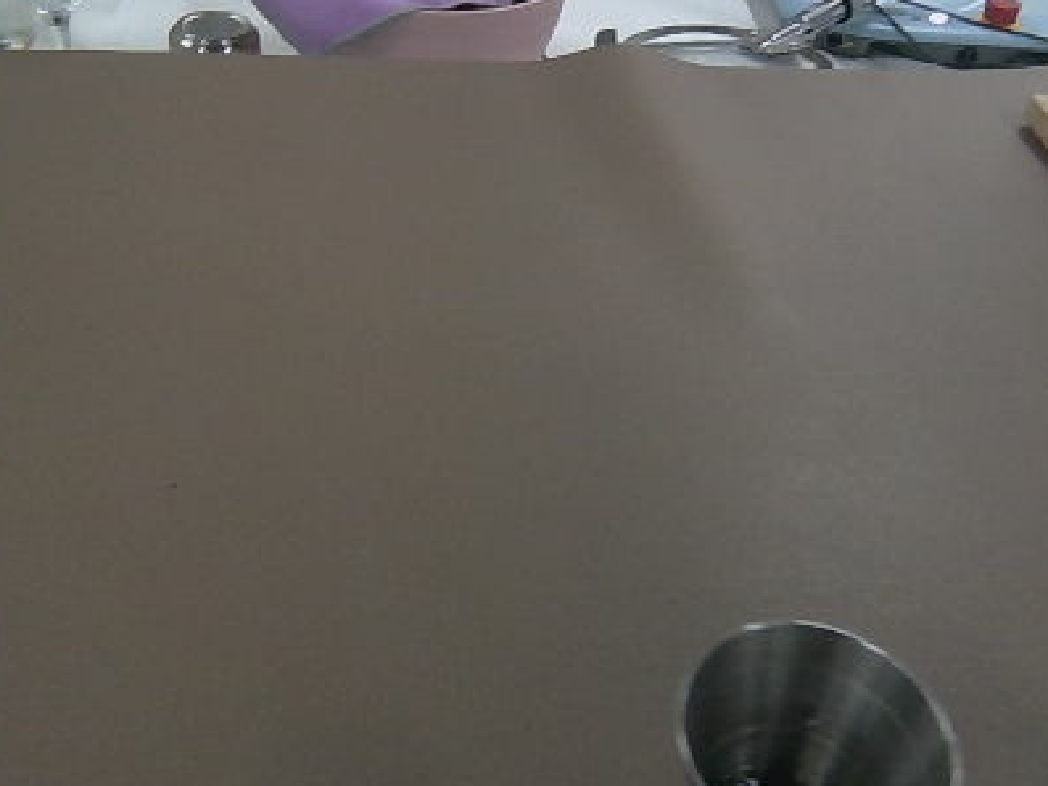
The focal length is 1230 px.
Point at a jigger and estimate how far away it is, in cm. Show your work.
Pixel: (819, 774)
Opposite edges: (690, 781), (962, 778)
Size in the image = √((962 - 690)² + (781 - 778)²) = 272 px
Physical size ≈ 5.0 cm
Distance = focal length · physical size / size in the image = 1230 · 5.0 / 272 = 22.6 cm
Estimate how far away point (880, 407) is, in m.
0.464
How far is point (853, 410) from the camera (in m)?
0.461
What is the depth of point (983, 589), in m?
0.395
